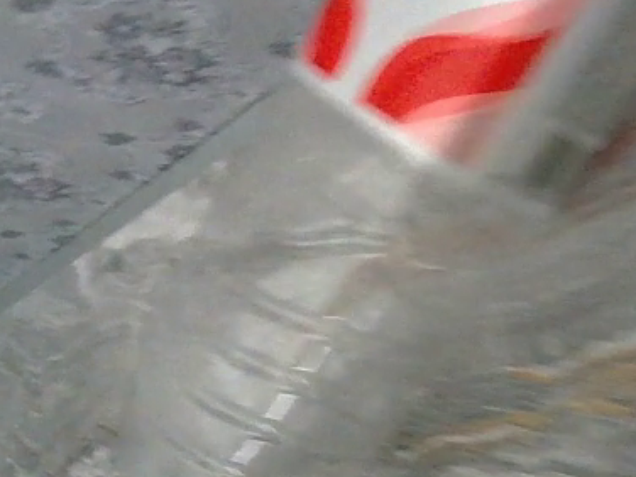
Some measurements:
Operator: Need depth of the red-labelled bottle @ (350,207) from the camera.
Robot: 209 millimeters.
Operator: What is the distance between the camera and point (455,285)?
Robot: 177 millimeters.
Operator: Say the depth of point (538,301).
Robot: 159 millimeters.
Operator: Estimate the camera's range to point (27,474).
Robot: 335 millimeters.
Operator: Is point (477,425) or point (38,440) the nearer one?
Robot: Point (477,425).
